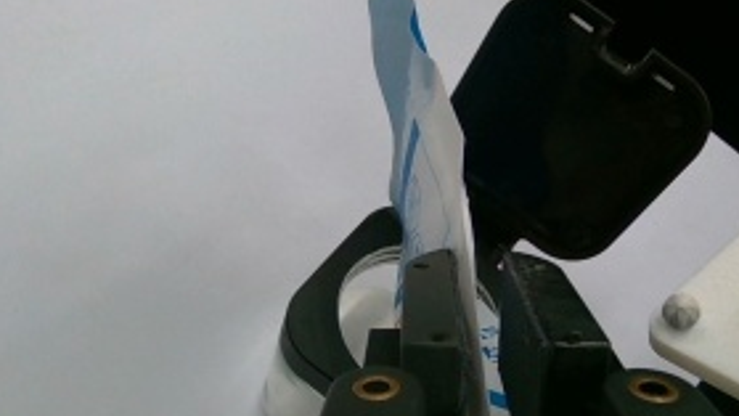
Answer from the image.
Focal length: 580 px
[request] Can you estimate how wide the lid actually is?
(A) 2.2 cm
(B) 3.3 cm
(C) 4.8 cm
(D) 7.2 cm
[reply] (D) 7.2 cm
[request] Looking at this photo, what's the depth of the lid?
(A) 17.9 cm
(B) 10.0 cm
[reply] (A) 17.9 cm
